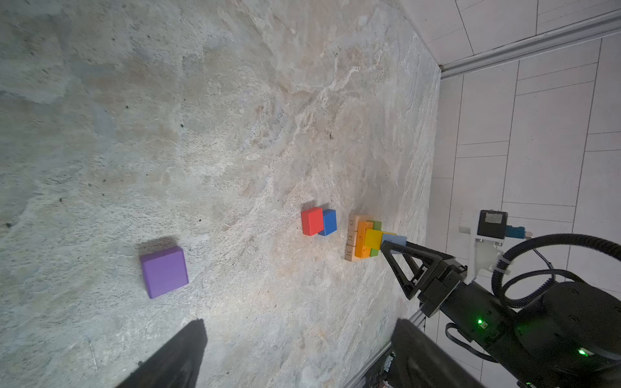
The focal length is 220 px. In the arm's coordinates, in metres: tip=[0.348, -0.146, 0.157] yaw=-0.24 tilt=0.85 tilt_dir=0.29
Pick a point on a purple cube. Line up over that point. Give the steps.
Purple cube: pixel (165, 271)
Where the gripper would land: (184, 257)
Error right in the image ≈ -0.019 m
Error up in the image ≈ -0.004 m
Image right, in the arm's axes = (cos(yaw), sin(yaw)) = (cos(-0.24), sin(-0.24)) = (0.971, -0.238)
Image up, in the arm's axes = (-sin(yaw), cos(yaw)) = (0.238, 0.971)
Move = error right * image right + error up * image up = -0.019 * (0.971, -0.238) + (-0.004) * (0.238, 0.971) = (-0.019, 0.001) m
New position = tip + move = (0.348, -0.146) + (-0.019, 0.001) = (0.329, -0.145) m
Distance to move = sqrt((-0.019)^2 + 0.001^2) = 0.019 m
Lined up already (within 0.02 m)? 0.019 < 0.02, so yes
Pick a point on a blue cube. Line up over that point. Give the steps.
Blue cube: pixel (328, 213)
Where the gripper would land: (184, 257)
Error right in the image ≈ 0.190 m
Error up in the image ≈ 0.023 m
Image right, in the arm's axes = (cos(yaw), sin(yaw)) = (cos(-0.24), sin(-0.24)) = (0.971, -0.238)
Image up, in the arm's axes = (-sin(yaw), cos(yaw)) = (0.238, 0.971)
Move = error right * image right + error up * image up = 0.190 * (0.971, -0.238) + 0.023 * (0.238, 0.971) = (0.190, -0.023) m
New position = tip + move = (0.348, -0.146) + (0.190, -0.023) = (0.538, -0.169) m
Distance to move = sqrt(0.190^2 + (-0.023)^2) = 0.191 m
Lined up already (within 0.02 m)? 0.191 >= 0.02, so no
